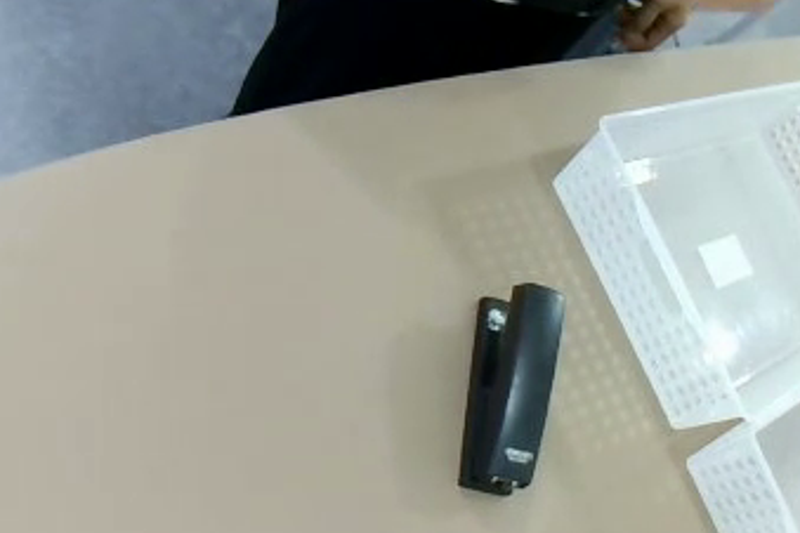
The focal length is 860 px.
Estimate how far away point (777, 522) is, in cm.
51.3
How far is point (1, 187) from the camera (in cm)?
38.5
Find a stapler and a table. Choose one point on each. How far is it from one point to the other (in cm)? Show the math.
Stapler: pixel (513, 392), depth ≈ 46.1 cm
Table: pixel (182, 387), depth ≈ 41.1 cm
Offset in the image plane ≈ 16.7 cm
Depth offset = 46.1 - 41.1 = 5.0 cm
Total distance = sqrt(offset in the image plane^2 + depth offset^2) = sqrt(16.7^2 + 5.0^2) = 17.4 cm
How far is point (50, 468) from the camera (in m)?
0.364
